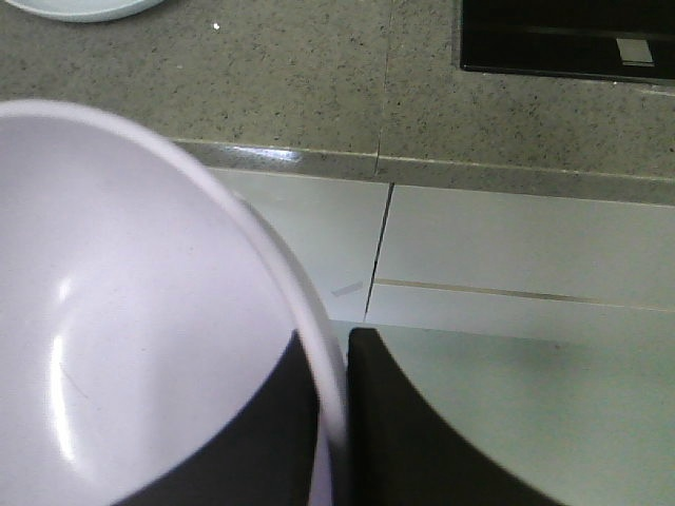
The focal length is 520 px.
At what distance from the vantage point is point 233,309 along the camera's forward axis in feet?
0.508

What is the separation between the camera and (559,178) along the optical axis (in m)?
0.396

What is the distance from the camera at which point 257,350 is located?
15.3 cm

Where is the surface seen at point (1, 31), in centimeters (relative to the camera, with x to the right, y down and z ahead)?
(-29.2, -18.1, 45.5)

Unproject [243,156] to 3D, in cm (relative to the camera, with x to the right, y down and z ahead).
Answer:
(-7.6, -6.6, 41.9)

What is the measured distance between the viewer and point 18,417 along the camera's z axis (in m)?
0.156

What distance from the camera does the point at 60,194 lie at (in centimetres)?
15.0

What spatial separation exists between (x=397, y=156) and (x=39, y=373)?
29.4 cm

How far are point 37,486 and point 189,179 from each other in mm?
103

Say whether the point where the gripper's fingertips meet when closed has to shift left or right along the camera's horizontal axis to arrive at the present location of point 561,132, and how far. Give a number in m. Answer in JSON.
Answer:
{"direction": "right", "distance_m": 0.172}

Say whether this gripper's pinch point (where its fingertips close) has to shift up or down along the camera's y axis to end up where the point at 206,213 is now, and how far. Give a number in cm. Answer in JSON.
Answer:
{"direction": "up", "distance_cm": 3.7}

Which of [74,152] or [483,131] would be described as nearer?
[74,152]

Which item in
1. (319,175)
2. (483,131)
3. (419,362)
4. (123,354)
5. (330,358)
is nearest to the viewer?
(330,358)

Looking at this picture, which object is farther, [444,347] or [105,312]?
[444,347]

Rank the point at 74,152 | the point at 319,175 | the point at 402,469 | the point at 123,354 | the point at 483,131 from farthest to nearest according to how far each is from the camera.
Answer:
1. the point at 319,175
2. the point at 483,131
3. the point at 123,354
4. the point at 74,152
5. the point at 402,469

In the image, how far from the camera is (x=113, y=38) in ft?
1.464

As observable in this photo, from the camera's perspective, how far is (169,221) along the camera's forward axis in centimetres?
15.4

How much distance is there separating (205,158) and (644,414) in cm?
103.0

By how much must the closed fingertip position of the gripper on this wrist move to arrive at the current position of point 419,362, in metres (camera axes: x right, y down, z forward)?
(0.170, 0.229, 0.973)

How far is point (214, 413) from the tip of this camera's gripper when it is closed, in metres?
0.057

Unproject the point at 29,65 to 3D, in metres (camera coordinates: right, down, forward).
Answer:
(-0.258, -0.145, 0.439)

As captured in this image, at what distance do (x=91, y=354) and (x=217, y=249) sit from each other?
0.058m

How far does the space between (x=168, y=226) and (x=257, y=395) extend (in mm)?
83

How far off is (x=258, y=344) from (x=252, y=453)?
84mm

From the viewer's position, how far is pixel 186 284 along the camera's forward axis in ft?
0.527

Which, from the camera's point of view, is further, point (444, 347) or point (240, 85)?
point (444, 347)

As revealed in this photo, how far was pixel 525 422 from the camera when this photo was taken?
102.2 centimetres
